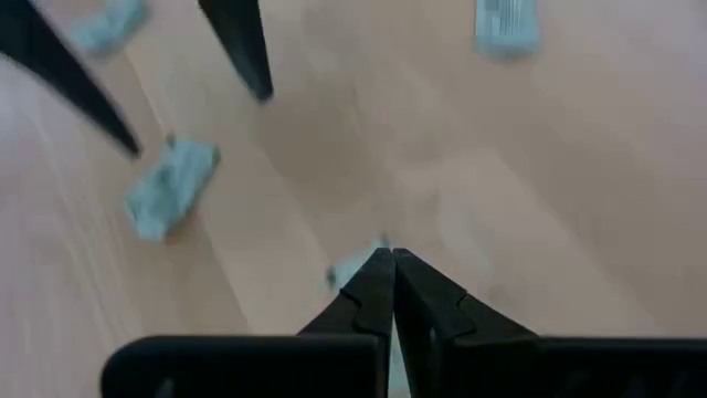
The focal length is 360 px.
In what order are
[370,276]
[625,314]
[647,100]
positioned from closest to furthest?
[370,276], [625,314], [647,100]

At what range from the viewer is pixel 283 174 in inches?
7.43

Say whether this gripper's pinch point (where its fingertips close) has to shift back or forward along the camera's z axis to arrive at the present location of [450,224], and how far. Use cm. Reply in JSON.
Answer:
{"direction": "forward", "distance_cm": 5.4}

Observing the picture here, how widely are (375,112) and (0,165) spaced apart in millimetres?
239

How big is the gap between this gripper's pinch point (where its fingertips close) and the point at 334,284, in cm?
6.1

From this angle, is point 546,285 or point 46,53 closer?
point 46,53

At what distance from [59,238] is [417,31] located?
0.234 meters

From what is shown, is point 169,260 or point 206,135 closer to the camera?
point 169,260

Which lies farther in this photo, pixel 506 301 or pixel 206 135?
pixel 206 135

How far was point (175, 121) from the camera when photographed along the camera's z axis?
21.4 cm

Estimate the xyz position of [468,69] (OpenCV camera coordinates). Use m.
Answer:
(0.061, -0.071, 0.191)

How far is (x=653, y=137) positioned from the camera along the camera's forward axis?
16.0 centimetres

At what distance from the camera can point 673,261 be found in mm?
142

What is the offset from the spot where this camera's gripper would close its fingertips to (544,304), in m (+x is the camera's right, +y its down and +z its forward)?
(0.066, 0.023, 0.036)

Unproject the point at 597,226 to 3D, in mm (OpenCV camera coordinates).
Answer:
(103, 10, 152)

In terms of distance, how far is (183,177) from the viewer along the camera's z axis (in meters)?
0.195

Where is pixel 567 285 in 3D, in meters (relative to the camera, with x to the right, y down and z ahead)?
(0.087, 0.034, 0.146)

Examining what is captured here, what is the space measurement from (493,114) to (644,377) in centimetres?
16.1

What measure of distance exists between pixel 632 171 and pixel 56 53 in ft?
0.727

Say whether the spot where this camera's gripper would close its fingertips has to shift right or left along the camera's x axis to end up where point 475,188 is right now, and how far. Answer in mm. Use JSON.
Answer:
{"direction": "right", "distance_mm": 46}

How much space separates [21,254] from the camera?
0.200 m

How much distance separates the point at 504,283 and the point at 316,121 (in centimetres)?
12.4

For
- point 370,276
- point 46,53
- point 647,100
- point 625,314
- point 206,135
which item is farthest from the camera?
point 206,135

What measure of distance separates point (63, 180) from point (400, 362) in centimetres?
21.9

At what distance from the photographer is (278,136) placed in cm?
19.8

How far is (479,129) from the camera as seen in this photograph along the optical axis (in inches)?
6.99

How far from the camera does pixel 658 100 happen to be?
166 mm
